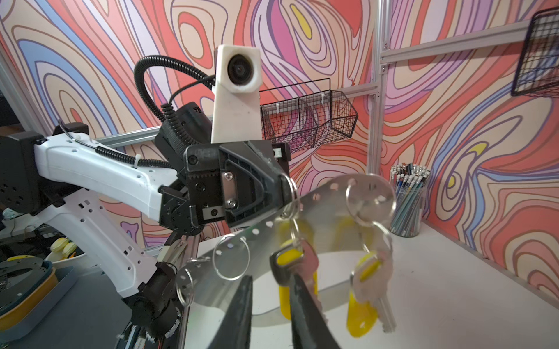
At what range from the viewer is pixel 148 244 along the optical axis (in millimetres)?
711

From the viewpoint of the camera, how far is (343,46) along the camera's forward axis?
24.99 inches

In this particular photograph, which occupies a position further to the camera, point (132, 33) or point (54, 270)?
point (54, 270)

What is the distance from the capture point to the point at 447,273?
451mm

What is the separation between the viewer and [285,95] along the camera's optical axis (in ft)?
2.099

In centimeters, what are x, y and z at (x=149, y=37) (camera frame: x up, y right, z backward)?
(34.0, -31.4, -51.9)

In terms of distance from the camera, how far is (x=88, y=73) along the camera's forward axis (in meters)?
0.516

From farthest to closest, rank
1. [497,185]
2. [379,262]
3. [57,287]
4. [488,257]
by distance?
[57,287], [488,257], [497,185], [379,262]

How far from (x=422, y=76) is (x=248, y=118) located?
628 millimetres

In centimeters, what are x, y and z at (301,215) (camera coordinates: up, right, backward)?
(-2.0, 1.7, -10.1)

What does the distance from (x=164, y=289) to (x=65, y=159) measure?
278 millimetres

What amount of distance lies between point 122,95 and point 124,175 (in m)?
0.408

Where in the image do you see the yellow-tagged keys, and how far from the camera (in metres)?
(309,259), 0.095 metres

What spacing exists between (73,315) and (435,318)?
84.7 cm

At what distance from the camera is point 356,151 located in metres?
0.776

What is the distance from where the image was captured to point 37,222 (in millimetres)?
293

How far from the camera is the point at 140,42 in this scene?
51.7 cm

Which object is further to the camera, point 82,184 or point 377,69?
point 377,69
